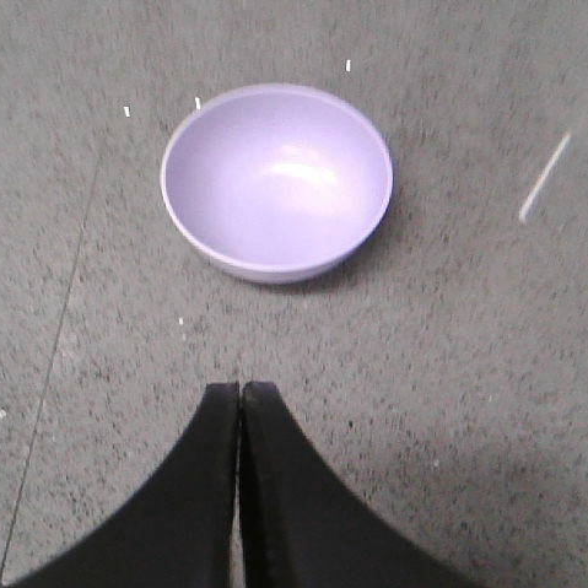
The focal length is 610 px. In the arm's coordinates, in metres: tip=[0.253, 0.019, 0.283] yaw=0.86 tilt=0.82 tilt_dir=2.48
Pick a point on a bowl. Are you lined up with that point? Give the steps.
Bowl: pixel (276, 172)
Spot straight below the gripper: (255, 515)
Error right in the picture ≈ 0.013 m
Error up in the picture ≈ 0.212 m
Picture right, in the arm's axes = (cos(yaw), sin(yaw)) = (cos(0.86), sin(0.86)) = (0.652, 0.758)
Picture up, in the arm's axes = (-sin(yaw), cos(yaw)) = (-0.758, 0.652)
Move = error right · picture right + error up · picture up = 0.013 · (0.652, 0.758) + 0.212 · (-0.758, 0.652) = (-0.152, 0.148) m
New position = tip + move = (0.253, 0.019) + (-0.152, 0.148) = (0.101, 0.167) m
Distance to move = √((-0.152)² + 0.148²) = 0.212 m
Lined up (within 0.02 m)? 0.212 ≥ 0.02, so no
